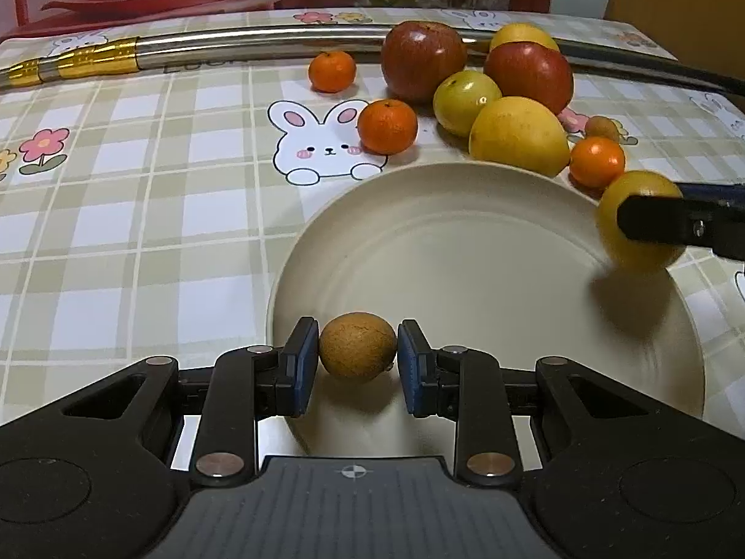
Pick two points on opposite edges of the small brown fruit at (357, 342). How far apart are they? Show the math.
Physical size ≈ 2.2 cm
Endpoints: (357, 312), (357, 380)
Size in the image = 380 - 312 = 68 px
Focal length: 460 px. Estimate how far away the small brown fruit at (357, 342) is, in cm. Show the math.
Distance = focal length × physical size / size in the image = 460 × 2.2 / 68 = 14.9 cm
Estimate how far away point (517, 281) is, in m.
0.22
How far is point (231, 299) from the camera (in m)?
0.21
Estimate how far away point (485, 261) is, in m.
0.23
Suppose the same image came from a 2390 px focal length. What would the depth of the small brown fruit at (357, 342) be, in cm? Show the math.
Distance = focal length × physical size / size in the image = 2390 × 2.2 / 68 = 77.3 cm
